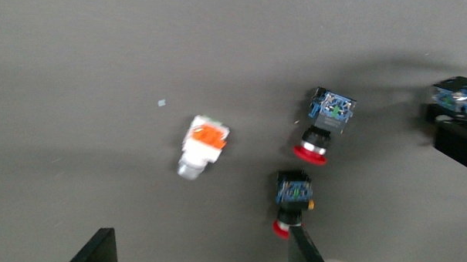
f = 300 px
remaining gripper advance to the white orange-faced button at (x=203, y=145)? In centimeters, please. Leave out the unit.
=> 14.6
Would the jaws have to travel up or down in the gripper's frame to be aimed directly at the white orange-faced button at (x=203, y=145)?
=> up
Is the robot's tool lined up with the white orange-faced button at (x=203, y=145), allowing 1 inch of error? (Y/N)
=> N
